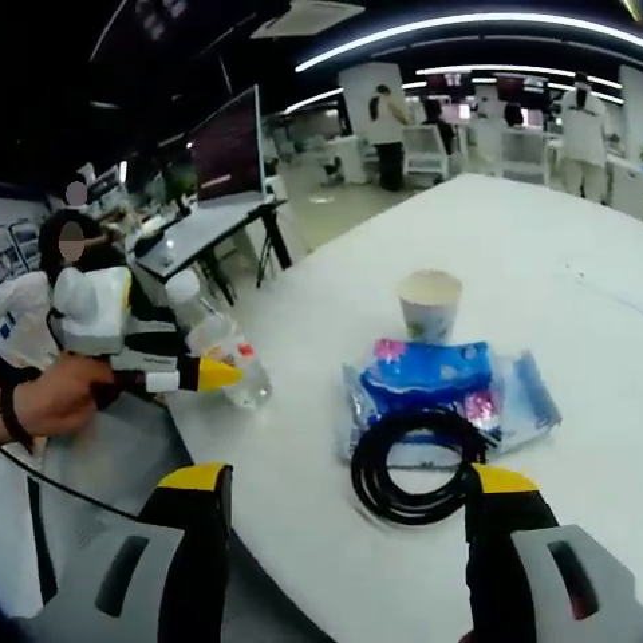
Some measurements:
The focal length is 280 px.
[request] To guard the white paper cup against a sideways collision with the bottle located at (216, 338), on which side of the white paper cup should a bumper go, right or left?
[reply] Left.
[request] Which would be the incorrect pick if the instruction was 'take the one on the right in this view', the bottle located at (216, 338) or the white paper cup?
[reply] The bottle.
